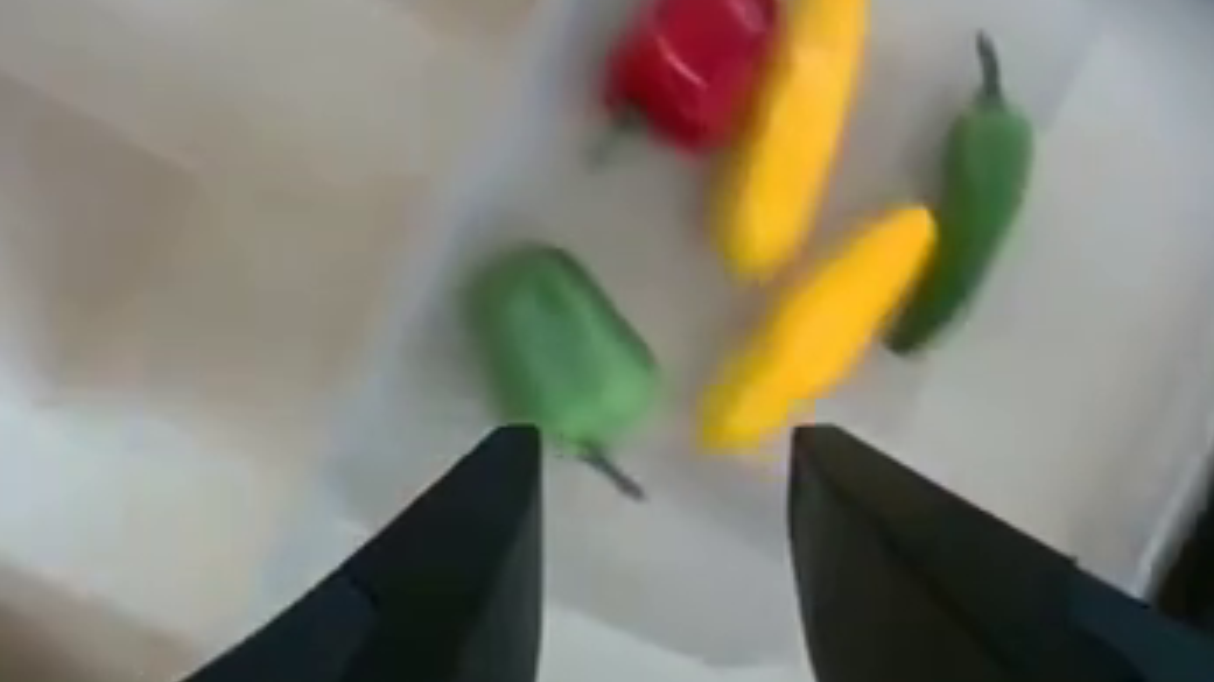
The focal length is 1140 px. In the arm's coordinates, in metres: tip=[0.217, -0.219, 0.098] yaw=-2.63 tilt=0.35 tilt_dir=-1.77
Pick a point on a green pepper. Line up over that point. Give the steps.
Green pepper: at (565, 351)
Spot straight below the gripper: (529, 352)
Error right in the picture ≈ 0.006 m
Error up in the picture ≈ 0.000 m
Picture right, in the arm's axes = (cos(yaw), sin(yaw)) = (cos(-2.63), sin(-2.63)) = (-0.872, -0.490)
Picture up, in the arm's axes = (-sin(yaw), cos(yaw)) = (0.490, -0.872)
Move = error right × picture right + error up × picture up = 0.006 × (-0.872, -0.490) + 0.000 × (0.490, -0.872) = (-0.005, -0.003) m
New position = tip + move = (0.217, -0.219) + (-0.005, -0.003) = (0.212, -0.222) m
Length of the move = √((-0.005)² + (-0.003)²) = 0.006 m
Lined up to begin with (within 0.02 m)? 0.006 < 0.02, so yes
